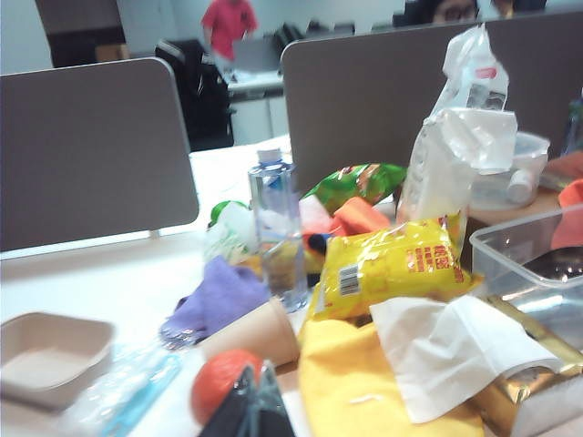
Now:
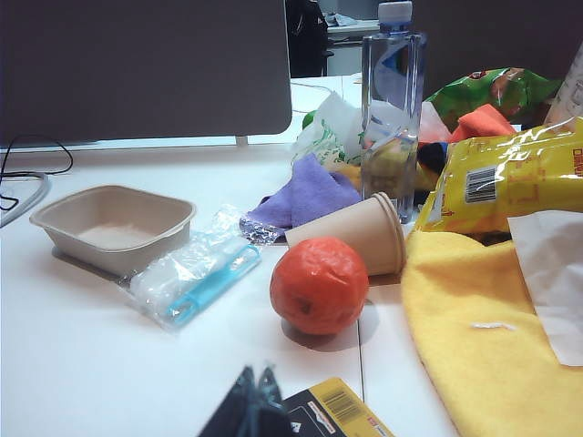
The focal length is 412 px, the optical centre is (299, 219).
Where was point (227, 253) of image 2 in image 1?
[150, 368]
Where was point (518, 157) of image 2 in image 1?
[371, 257]
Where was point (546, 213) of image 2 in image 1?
[394, 300]
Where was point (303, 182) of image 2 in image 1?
[213, 285]
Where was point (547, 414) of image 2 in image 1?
out of view
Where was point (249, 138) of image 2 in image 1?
[161, 231]
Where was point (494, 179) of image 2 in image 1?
[357, 276]
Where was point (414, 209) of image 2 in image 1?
[309, 291]
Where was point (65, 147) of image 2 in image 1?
out of view
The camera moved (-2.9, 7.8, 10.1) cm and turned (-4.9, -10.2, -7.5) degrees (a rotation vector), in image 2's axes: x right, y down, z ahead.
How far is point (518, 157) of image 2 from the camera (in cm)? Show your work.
Match in image 1: (371, 257)
Lens distortion: small
Without the rotation = (371, 257) rotated by (4.9, 10.2, 7.5) degrees = (445, 237)
Parallax in y = 237 - 157 = 80 px
Pixels from centre = 237 - 219 = 18 px
Depth = (focal length * move down - pixels from centre * move ahead) / parallax = (412 * 7.8 - 18 * 10.1) / 80 = (3213.6 - 181.8) / 80 = 3031.8 / 80 = 37.9 cm
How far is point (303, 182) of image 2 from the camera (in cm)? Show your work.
Match in image 1: (213, 285)
Lens distortion: small
Without the rotation = (213, 285) rotated by (4.9, 10.2, 7.5) degrees = (283, 242)
Parallax in y = 242 - 182 = 60 px
Pixels from centre = 242 - 219 = 23 px
Depth = (focal length * move down - pixels from centre * move ahead) / parallax = (412 * 7.8 - 23 * 10.1) / 60 = (3213.6 - 232.3) / 60 = 2981.3 / 60 = 49.7 cm
